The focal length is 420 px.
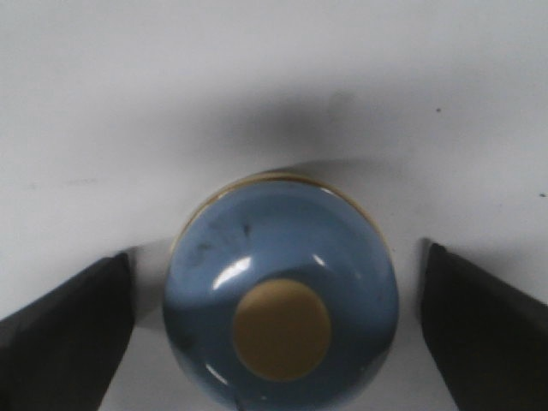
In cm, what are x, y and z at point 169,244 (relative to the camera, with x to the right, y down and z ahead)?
(-3.2, 1.8, 12.9)

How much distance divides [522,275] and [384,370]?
0.05m

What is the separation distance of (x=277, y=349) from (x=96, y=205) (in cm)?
7.5

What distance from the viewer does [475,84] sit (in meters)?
0.13

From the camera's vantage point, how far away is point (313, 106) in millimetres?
129

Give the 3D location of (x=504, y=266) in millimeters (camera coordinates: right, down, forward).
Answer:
(70, 24, 129)

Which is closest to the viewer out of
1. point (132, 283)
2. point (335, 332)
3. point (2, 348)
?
point (2, 348)

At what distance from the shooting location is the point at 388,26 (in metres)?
0.13

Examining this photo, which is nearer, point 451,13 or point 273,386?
point 273,386

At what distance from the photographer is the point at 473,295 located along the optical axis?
0.09 metres

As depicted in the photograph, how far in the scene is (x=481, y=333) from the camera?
0.08 m

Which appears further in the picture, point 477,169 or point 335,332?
point 477,169

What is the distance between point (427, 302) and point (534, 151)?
0.06 metres

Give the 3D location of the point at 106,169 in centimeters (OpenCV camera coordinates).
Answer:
(-5.1, -0.5, 12.9)

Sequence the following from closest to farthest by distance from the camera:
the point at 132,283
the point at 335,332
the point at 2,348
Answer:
the point at 2,348 → the point at 335,332 → the point at 132,283

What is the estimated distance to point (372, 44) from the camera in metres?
0.13

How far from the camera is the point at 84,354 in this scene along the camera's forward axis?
8.4cm

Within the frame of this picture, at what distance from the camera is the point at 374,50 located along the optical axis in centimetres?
12.9

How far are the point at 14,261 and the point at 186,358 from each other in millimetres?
69

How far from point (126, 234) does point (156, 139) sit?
3.0 centimetres

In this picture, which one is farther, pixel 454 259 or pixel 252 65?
pixel 252 65

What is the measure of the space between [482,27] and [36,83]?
0.14 metres

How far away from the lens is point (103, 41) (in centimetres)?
12.9
